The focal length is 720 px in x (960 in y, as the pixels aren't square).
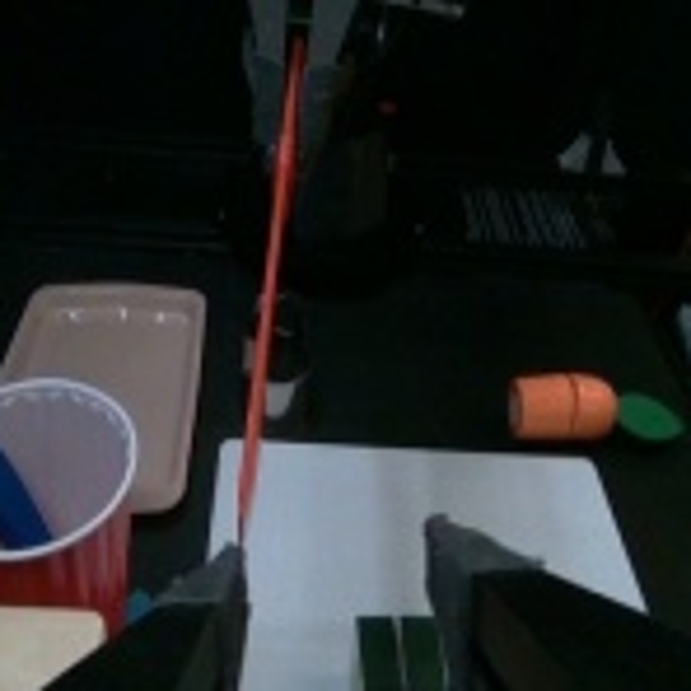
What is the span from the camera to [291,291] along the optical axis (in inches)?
27.09

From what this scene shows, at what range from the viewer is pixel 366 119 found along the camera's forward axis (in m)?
0.674

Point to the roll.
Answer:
(403,674)

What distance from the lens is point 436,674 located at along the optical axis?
0.358m

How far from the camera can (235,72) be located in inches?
35.80

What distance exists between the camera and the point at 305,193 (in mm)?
672

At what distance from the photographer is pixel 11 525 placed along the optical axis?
1.054 feet

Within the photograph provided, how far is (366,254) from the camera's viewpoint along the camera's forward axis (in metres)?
0.709
